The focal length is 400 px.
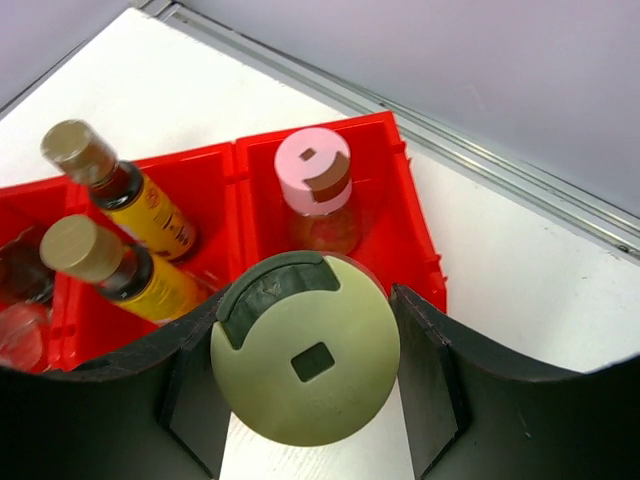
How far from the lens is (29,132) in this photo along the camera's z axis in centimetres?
41.8

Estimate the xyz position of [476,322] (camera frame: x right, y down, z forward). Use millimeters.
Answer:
(122, 64, 298)

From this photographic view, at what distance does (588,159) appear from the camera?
0.339 metres

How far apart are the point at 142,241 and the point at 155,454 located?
0.796 ft

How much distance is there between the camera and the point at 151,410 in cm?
6.9

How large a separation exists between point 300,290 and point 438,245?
25.0 cm

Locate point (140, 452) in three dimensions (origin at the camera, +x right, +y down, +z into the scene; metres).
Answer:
(-0.030, 0.036, 0.066)

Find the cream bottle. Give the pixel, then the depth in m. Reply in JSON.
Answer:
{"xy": [305, 361], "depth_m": 0.092}

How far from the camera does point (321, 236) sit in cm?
29.0

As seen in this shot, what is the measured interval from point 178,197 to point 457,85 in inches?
10.61

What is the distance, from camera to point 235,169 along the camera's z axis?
0.280 meters

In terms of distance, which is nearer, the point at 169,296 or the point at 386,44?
the point at 169,296

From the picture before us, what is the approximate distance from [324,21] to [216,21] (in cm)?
17.1

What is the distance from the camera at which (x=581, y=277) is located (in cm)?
30.3

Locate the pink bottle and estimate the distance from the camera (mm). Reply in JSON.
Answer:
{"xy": [312, 180], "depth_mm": 234}

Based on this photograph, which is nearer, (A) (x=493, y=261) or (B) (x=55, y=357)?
(B) (x=55, y=357)

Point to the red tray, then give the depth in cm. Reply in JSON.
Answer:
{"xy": [400, 165], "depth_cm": 26.8}

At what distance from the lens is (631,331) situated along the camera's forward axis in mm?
285

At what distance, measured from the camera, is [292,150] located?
244mm

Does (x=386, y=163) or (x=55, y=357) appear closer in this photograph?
(x=55, y=357)
